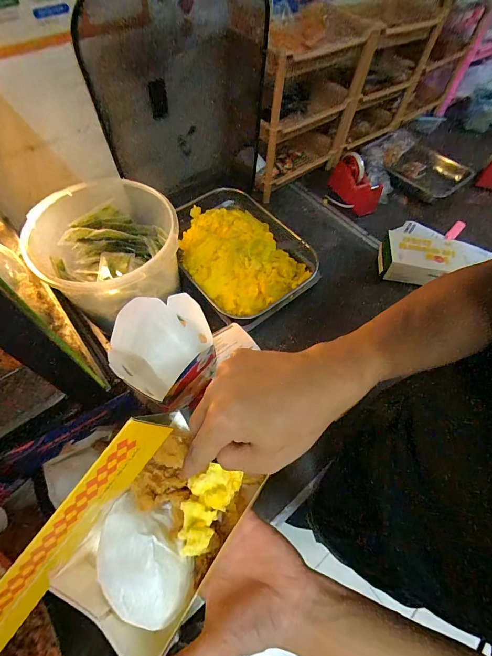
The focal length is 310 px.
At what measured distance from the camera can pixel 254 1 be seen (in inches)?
19.56

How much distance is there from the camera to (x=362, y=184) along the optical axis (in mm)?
884

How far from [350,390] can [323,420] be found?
3.0 centimetres

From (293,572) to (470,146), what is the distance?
5.097 ft

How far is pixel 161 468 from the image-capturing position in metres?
0.30

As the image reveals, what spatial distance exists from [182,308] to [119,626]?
12.99 inches

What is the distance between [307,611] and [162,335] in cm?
35.5

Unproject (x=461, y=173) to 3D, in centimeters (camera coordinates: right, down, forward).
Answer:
(67.4, -48.4, 98.2)

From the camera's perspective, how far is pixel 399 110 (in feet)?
3.81

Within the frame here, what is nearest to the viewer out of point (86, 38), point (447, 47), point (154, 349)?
point (154, 349)

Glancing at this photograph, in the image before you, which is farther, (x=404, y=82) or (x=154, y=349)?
(x=404, y=82)

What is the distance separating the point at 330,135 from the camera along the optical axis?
0.98m

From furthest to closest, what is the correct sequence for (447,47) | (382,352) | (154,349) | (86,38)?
(447,47) > (86,38) > (154,349) > (382,352)

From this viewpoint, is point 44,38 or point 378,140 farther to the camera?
point 378,140

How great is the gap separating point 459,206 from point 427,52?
1.655 ft

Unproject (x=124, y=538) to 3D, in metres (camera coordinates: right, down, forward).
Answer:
(-0.101, 0.175, 0.262)

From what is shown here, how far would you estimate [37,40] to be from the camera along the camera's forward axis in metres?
0.51

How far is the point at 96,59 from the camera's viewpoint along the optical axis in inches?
23.75

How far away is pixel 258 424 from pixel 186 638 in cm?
21.0

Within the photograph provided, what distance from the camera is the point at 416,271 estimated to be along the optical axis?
734 mm

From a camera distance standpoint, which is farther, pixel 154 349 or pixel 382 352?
pixel 154 349

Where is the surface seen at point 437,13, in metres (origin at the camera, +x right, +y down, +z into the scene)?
(0.540, -0.887, 0.885)

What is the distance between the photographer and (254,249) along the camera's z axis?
2.392ft
